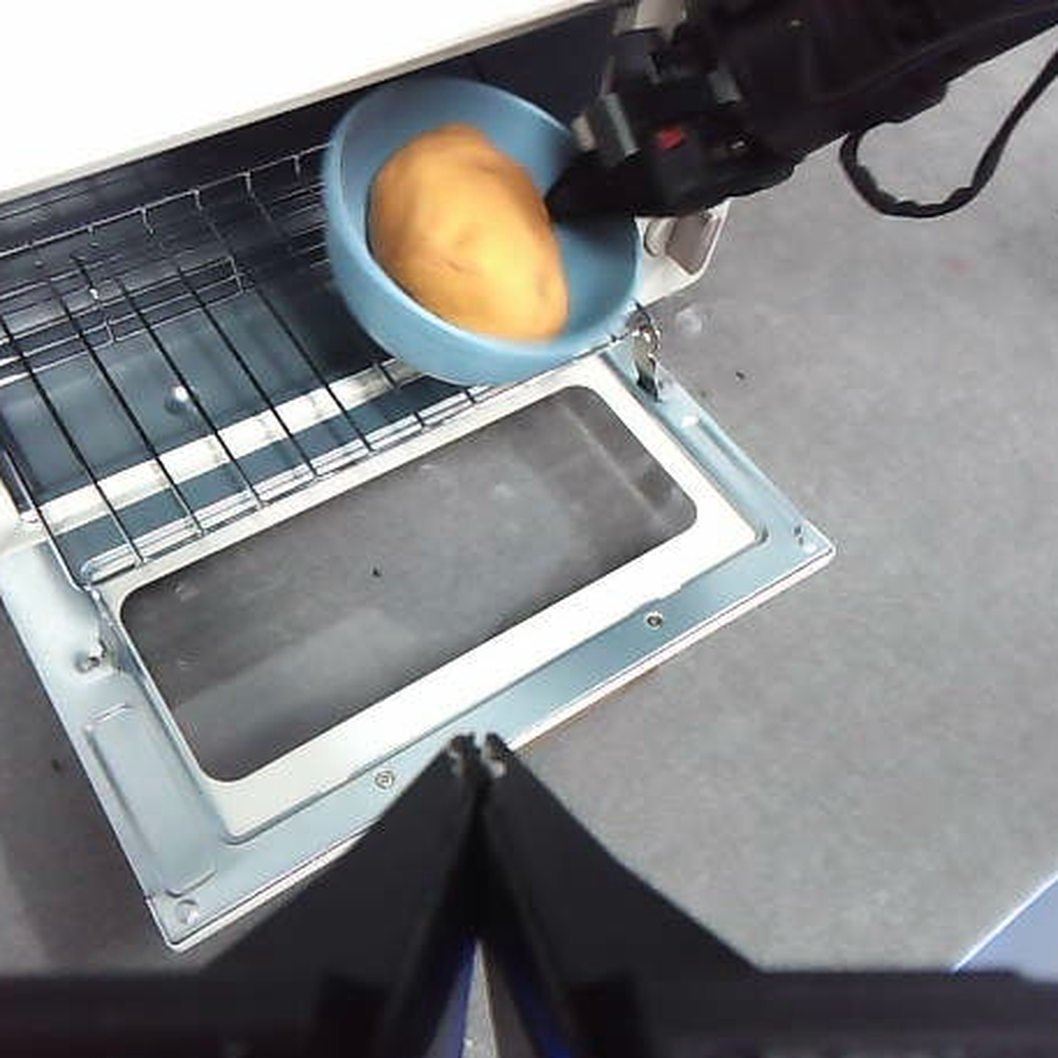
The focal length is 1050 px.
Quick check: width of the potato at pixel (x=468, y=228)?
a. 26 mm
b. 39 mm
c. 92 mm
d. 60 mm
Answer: c
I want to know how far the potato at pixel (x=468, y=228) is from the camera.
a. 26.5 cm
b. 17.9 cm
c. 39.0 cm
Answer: c
